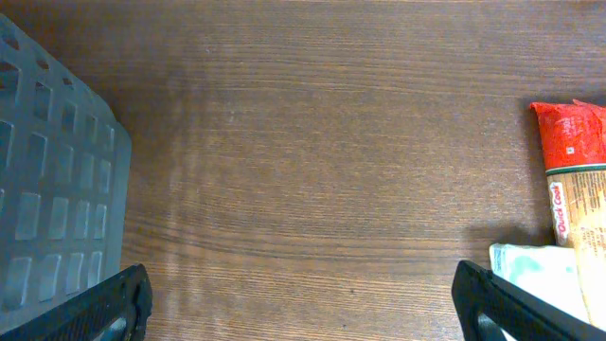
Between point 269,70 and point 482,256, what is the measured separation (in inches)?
10.56

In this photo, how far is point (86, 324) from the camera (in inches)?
2.78

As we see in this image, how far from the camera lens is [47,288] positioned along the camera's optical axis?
0.196 m

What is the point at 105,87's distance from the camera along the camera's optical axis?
0.330 metres

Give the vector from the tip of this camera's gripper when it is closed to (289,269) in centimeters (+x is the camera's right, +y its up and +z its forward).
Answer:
(-1.3, -5.4, 18.0)

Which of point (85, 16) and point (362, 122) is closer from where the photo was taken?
point (362, 122)

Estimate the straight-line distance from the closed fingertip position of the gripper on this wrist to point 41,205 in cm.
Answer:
19.1

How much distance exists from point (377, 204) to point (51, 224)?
0.247 m

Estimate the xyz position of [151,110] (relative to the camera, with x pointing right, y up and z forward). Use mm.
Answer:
(-160, 64, 320)

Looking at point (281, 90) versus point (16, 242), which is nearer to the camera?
point (16, 242)

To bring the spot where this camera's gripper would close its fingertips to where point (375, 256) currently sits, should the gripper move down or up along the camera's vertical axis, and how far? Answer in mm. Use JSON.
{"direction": "down", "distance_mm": 42}

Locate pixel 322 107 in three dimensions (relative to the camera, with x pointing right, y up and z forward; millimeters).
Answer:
(18, 64, 308)

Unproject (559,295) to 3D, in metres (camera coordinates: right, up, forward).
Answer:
(0.195, -0.095, 0.233)

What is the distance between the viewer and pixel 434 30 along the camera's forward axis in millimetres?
318

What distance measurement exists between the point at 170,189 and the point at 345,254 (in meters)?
0.178

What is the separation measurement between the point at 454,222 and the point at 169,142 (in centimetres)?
28.3

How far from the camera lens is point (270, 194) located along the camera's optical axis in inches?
11.48

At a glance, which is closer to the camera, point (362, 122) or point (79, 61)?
point (362, 122)

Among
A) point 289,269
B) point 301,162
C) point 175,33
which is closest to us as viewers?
point 289,269

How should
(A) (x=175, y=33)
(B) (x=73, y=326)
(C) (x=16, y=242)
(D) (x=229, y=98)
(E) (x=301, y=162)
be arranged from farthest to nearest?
(A) (x=175, y=33) → (D) (x=229, y=98) → (E) (x=301, y=162) → (C) (x=16, y=242) → (B) (x=73, y=326)

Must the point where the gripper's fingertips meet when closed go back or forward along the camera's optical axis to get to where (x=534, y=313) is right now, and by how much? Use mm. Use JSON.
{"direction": "back", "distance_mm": 31}

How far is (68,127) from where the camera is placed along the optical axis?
218 millimetres

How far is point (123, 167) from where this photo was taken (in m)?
0.297

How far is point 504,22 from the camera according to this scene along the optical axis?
1.030 feet

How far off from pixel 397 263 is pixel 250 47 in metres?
0.262

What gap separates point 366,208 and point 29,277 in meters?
0.245

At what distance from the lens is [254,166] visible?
0.299 metres
